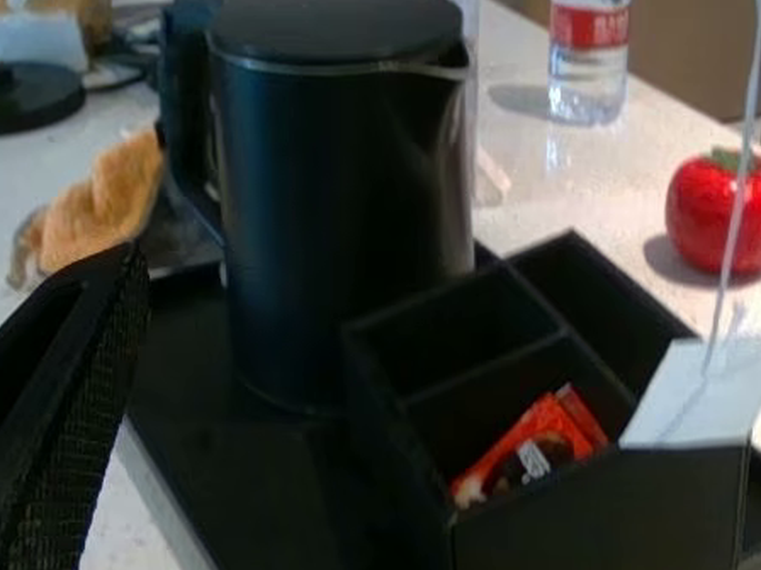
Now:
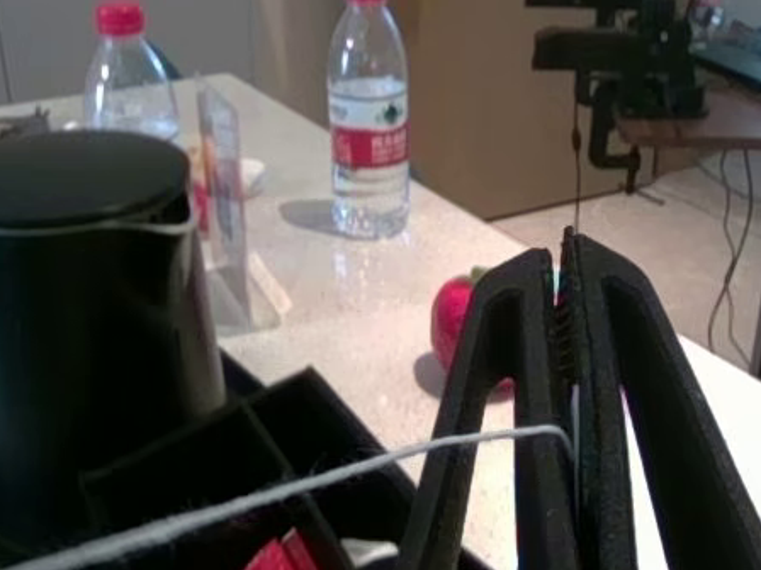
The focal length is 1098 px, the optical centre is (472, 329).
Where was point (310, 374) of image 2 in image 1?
[571, 235]
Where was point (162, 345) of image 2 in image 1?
[427, 197]
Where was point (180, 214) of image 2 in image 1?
[458, 60]
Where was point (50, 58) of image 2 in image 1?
out of view
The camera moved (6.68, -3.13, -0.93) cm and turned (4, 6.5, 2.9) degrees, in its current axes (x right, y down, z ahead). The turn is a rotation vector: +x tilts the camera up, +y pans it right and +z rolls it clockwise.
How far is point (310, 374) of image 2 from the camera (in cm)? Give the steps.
Same point in image 1: (571, 235)
Lens distortion: small
With the camera's turn undone = (571, 235) rotated by (-4, -6.5, -2.9) degrees = (443, 310)
Shift in x = 443 − 310 = 133 px
Pixels from centre = 443 − 472 = -29 px
Depth = (focal length × move right − pixels from centre × move ahead) ÷ shift = (1098 × 6.68 − (-29) × (-0.93)) ÷ 133 = (7334.64 − 26.97) ÷ 133 = 7307.67 ÷ 133 = 54.9 cm
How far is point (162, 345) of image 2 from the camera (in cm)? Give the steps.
Same point in image 1: (427, 197)
Lens distortion: small
With the camera's turn undone = (427, 197) rotated by (-4, -6.5, -2.9) degrees = (297, 279)
Shift in x = 297 − 162 = 135 px
Pixels from centre = 297 − 472 = -175 px
Depth = (focal length × move right − pixels from centre × move ahead) ÷ shift = (1098 × 6.68 − (-175) × (-0.93)) ÷ 135 = (7334.64 − 162.75) ÷ 135 = 7171.89 ÷ 135 = 53.1 cm
